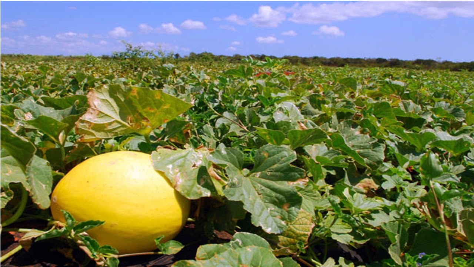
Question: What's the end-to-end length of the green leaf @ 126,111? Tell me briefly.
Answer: The length of the green leaf @ 126,111 is about 18.4 cm.

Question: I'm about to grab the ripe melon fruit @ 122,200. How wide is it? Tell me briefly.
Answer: From the image, the width of the ripe melon fruit @ 122,200 is estimated at 14.2 cm.

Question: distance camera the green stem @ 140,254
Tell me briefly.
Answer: In this image, the depth of the green stem @ 140,254 is roughly 79.7 cm.

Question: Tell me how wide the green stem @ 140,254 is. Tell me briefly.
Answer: Measured across, the green stem @ 140,254 comes to 0.5 cm.

